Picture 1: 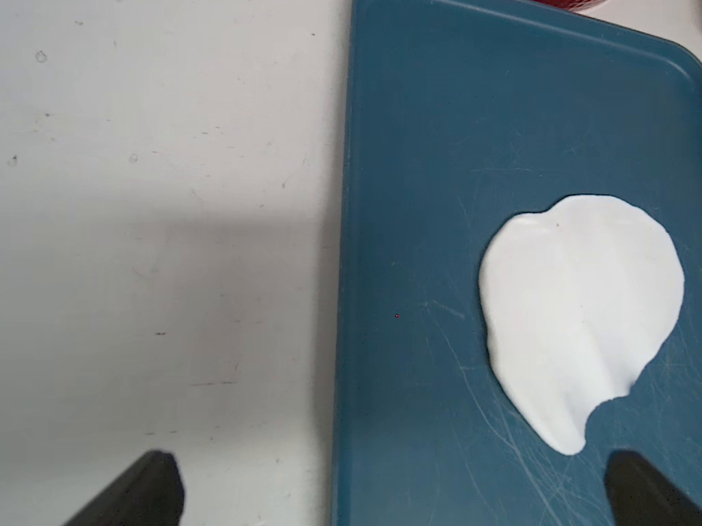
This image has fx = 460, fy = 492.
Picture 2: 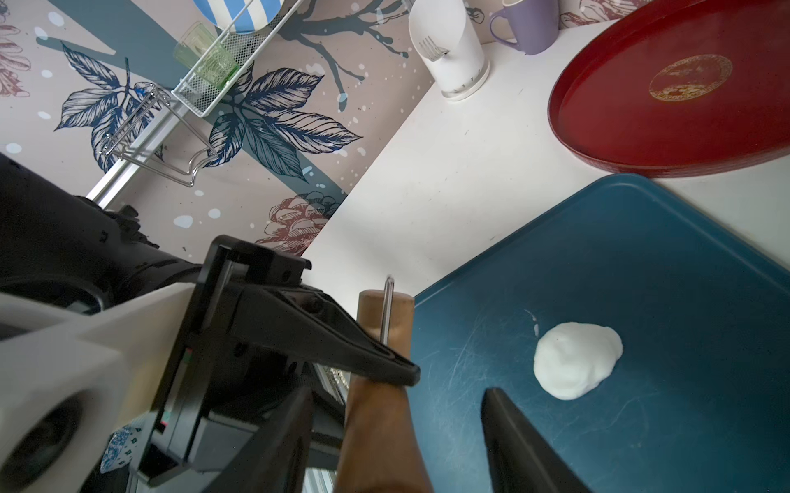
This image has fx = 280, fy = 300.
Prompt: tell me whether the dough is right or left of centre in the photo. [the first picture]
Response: Right.

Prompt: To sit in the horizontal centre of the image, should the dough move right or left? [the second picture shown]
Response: Left.

